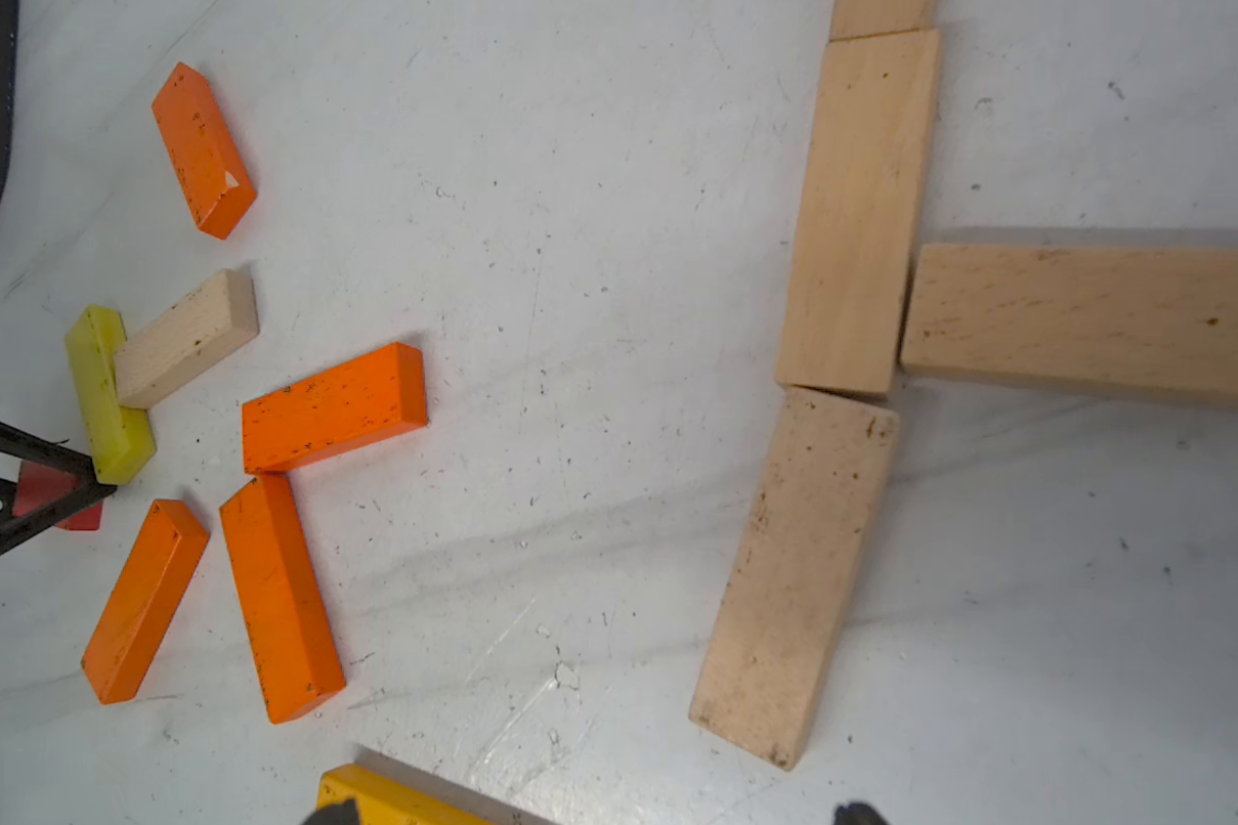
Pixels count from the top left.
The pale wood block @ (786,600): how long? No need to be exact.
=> ~3 inches
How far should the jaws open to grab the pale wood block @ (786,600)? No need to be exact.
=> ~1 inch
